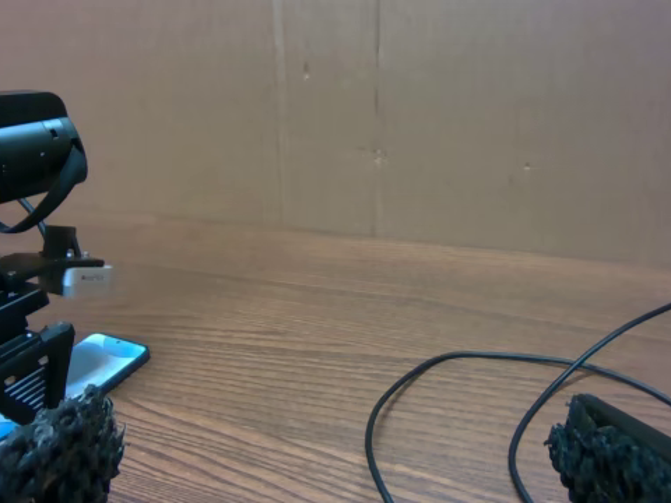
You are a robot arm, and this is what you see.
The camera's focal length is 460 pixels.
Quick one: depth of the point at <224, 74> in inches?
25.3 inches
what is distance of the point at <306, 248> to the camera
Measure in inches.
24.8 inches
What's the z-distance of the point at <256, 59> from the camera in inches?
24.4 inches
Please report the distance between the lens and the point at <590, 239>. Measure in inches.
22.1 inches
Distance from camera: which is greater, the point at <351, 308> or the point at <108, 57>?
The point at <108, 57>
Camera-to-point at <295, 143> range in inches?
25.4 inches
